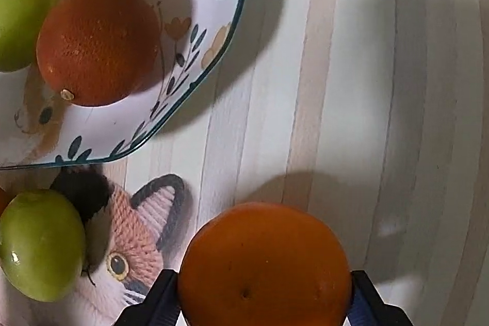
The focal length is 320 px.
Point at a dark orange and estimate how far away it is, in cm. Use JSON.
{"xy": [265, 291], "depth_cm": 9.0}
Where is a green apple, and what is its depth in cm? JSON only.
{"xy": [38, 235], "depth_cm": 12.4}
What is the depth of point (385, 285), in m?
0.130
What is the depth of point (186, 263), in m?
0.102
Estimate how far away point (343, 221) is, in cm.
13.3
